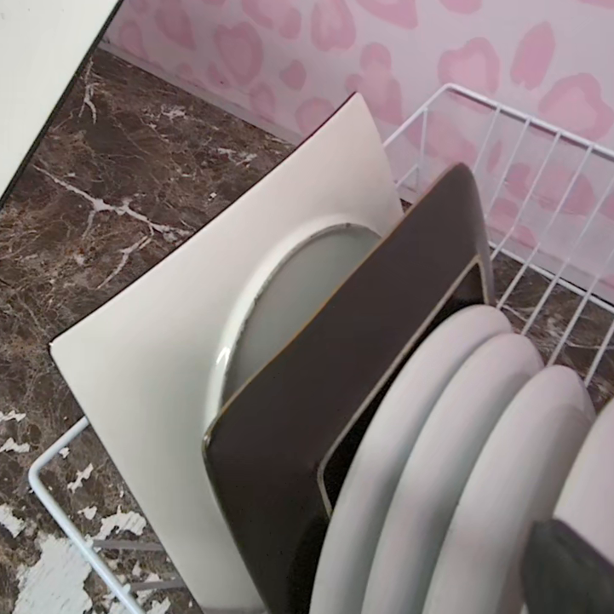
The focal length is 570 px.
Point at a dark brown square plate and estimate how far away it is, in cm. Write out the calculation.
Pixel: (347, 371)
Edges: (249, 574), (436, 182)
Span in the image = √((436 - 249)² + (574 - 182)²) = 434 px
Physical span ≈ 17.9 cm
Depth = focal length · physical span / span in the image = 570 · 17.9 / 434 = 23.5 cm
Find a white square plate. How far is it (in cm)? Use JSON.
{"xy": [162, 353], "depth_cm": 23.2}
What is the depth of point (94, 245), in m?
0.538
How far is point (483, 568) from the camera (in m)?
0.205
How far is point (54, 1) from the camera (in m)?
0.294
